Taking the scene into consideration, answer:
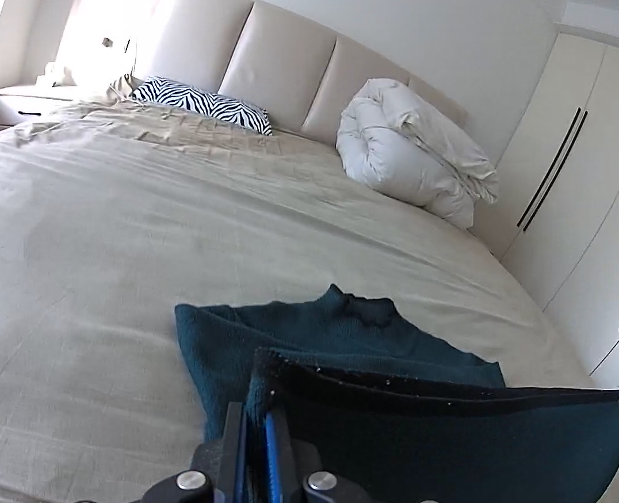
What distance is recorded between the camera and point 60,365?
0.623 feet

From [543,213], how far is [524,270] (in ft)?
1.31

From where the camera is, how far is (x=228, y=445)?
82 mm

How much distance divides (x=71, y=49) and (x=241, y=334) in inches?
85.10

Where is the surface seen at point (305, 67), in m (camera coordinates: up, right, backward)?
(0.957, 0.013, -1.646)

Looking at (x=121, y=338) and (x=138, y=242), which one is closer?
(x=121, y=338)

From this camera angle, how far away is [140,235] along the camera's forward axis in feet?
1.25

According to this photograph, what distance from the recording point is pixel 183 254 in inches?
15.26

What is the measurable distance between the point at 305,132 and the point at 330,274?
1.43m

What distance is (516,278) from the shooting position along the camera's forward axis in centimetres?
200.1

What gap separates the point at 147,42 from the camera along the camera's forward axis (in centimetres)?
146.1

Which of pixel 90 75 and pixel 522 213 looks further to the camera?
pixel 522 213

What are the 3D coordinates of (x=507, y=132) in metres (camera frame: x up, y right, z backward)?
(0.952, 1.509, -2.252)

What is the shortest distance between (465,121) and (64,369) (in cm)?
257.1

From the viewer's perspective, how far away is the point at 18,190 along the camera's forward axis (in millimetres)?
343

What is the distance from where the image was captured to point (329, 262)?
55.7 cm

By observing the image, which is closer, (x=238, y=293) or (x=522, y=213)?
(x=238, y=293)

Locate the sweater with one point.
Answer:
(455, 457)
